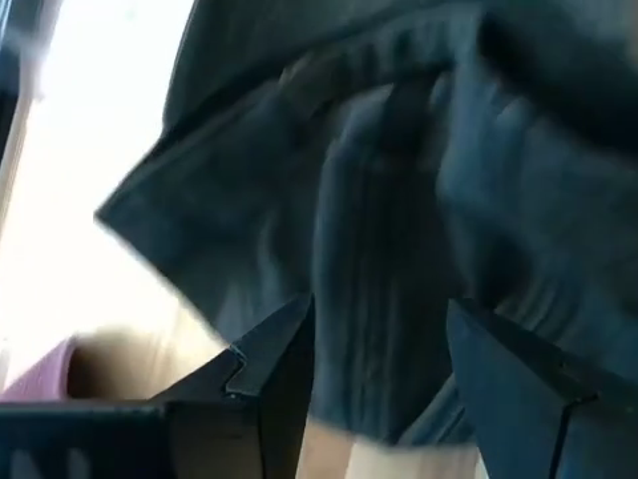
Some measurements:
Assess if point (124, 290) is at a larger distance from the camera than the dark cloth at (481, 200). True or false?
true

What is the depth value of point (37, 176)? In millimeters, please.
Estimated at 332 mm.

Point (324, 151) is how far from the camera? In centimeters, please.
Looks like 17.0 cm.

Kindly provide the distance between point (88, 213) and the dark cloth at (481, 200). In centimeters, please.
Around 25.2 cm, point to point.

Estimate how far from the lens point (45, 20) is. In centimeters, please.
Looks like 36.1 cm.

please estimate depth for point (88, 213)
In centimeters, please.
I'd estimate 28.7 cm.

